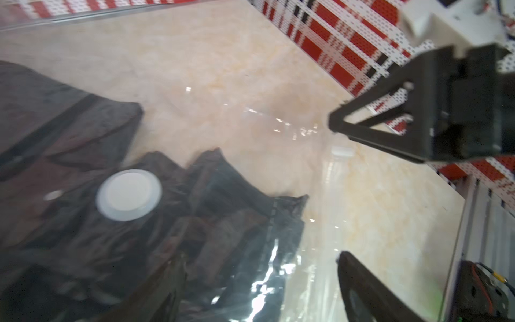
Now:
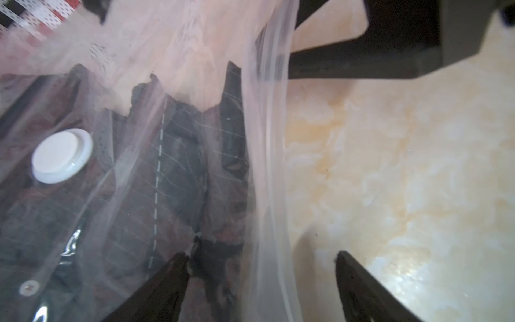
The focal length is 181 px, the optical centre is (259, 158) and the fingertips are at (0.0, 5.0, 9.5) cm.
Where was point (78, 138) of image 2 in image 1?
[152, 183]
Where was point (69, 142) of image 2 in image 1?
[145, 185]
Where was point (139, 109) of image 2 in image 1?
[209, 173]
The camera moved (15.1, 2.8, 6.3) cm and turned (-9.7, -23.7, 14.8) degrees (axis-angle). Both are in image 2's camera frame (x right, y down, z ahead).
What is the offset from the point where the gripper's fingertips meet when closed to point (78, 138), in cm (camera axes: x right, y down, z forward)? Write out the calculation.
Match in image 1: (152, 183)
Lens distortion: small
Corrected for the turn = (152, 183) rotated by (9.7, 23.7, -14.8) degrees = (242, 165)
Shift in x = 242 - 78 = 164 px
Pixels from centre = 242 - 259 = -17 px
Depth = (focal length · move right - pixels from centre · move ahead) / shift = (181 · 15.1 - (-17) · 6.3) / 164 = (2733.1 - (-107.1)) / 164 = 2840.2 / 164 = 17.3 cm
Right of the camera = (x - centre x) · depth / focal length = (78 - 259) · 17.3 / 181 = -17.3 cm
Down from the camera = (y - centre y) · depth / focal length = (138 - 158) · 17.3 / 181 = -1.9 cm
Offset = (right, down, depth) - fingertips = (-17.3, -1.9, 17.3) - (0.0, 5.0, 9.5) = (-17.3, -6.9, 7.8) cm
Would closing now pinch that exact spot? no
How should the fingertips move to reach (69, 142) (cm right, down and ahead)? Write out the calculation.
Match in image 1: (145, 185)
Lens distortion: small
Corrected for the turn = (145, 185) rotated by (9.7, 23.7, -14.8) degrees = (237, 168)
Shift in x = 237 - 69 = 168 px
Pixels from centre = 237 - 259 = -22 px
Depth = (focal length · move right - pixels from centre · move ahead) / shift = (181 · 15.1 - (-22) · 6.3) / 168 = (2733.1 - (-138.6)) / 168 = 2871.7 / 168 = 17.1 cm
Right of the camera ≈ -18.2 cm
Down from the camera ≈ -1.4 cm
Offset = (right, down, depth) - fingertips = (-18.2, -1.4, 17.1) - (0.0, 5.0, 9.5) = (-18.2, -6.4, 7.6) cm
Would closing now pinch that exact spot? no
